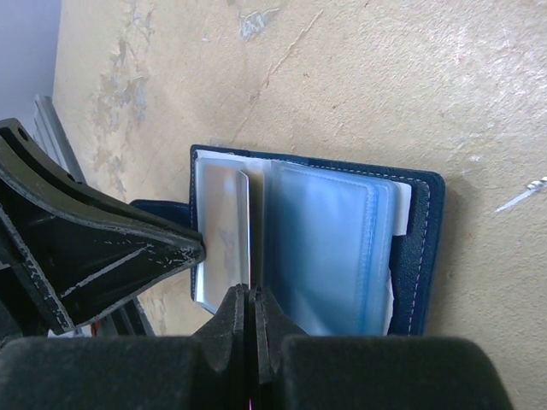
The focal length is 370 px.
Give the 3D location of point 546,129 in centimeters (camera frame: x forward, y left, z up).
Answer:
(10.4, -7.5, 2.1)

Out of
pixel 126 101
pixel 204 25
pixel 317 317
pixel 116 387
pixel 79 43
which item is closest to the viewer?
pixel 116 387

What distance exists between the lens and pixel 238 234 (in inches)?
7.71

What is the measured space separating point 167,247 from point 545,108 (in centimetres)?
17.2

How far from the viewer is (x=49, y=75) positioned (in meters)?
0.491

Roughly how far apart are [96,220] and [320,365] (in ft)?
0.548

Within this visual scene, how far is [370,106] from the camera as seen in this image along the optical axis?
142mm

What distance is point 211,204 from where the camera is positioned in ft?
0.686

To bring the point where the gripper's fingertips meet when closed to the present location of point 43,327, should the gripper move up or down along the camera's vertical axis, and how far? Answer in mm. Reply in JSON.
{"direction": "down", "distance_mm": 24}

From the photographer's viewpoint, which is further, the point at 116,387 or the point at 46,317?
the point at 46,317

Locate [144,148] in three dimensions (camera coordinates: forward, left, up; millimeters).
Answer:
(286, 101, 44)

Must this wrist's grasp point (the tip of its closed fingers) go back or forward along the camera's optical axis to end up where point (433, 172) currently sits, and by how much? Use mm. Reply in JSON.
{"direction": "back", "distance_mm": 18}

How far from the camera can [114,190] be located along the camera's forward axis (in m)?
0.343

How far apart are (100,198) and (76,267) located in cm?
3.8

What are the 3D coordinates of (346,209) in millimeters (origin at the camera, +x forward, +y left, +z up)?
(142, -27, -2)

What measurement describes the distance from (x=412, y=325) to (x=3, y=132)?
7.43 inches

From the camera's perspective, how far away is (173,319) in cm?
27.9

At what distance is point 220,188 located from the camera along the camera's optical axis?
20.2 centimetres

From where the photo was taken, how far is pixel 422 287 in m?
0.121

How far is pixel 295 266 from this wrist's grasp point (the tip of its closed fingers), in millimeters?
30

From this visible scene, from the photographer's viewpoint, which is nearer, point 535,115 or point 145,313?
point 535,115

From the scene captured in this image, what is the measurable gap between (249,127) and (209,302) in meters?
0.110

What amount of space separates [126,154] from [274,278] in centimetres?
20.2

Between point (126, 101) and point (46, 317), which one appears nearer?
point (46, 317)

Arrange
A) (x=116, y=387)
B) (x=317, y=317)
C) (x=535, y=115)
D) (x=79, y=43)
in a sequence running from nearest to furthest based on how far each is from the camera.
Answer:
(x=116, y=387) → (x=535, y=115) → (x=317, y=317) → (x=79, y=43)

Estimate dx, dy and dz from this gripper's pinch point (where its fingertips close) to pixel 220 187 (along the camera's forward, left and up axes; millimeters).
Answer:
(56, 20, 47)

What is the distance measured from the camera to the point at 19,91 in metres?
0.485
